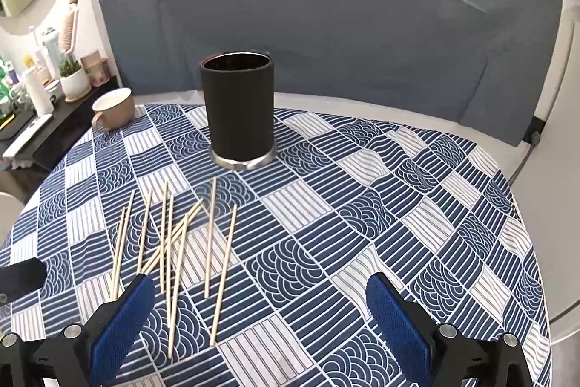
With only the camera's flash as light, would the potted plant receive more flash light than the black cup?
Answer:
No
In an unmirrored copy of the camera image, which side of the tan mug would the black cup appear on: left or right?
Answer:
Right
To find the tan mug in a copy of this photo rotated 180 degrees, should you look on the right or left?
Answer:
Right
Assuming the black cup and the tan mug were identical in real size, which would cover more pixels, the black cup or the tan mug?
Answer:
The black cup
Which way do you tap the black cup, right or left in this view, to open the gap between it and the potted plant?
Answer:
Right
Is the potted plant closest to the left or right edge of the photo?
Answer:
Left
